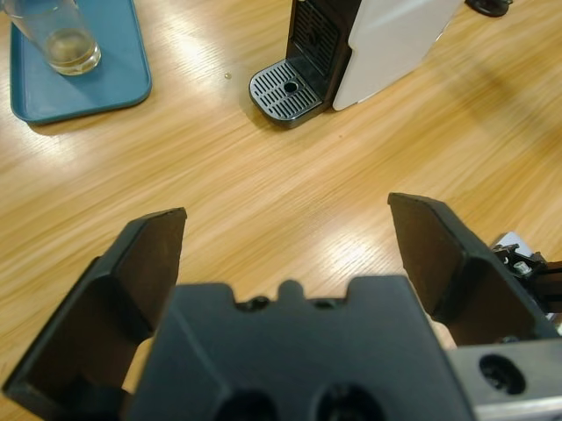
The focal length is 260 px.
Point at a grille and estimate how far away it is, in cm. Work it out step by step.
Location: (279, 91)
Edges: (261, 70), (300, 115)
Span in pixels = sqrt((300 - 261)**2 + (115 - 70)**2) = 60 px
Real span ~ 8.2 cm
Distance from the camera = focal length * real span / span in pixels = 260 * 8.2 / 60 = 35.5 cm
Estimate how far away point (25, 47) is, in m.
0.34
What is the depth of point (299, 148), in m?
0.35
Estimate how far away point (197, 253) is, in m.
0.30
